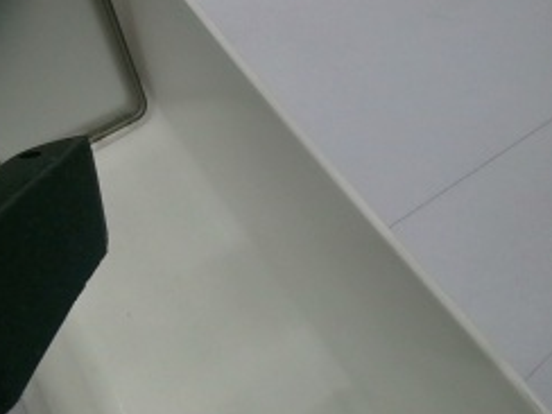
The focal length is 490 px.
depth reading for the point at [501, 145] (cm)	29
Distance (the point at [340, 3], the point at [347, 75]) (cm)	7
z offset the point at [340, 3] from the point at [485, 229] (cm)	9
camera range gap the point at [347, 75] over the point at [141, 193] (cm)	6
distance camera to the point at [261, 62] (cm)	30
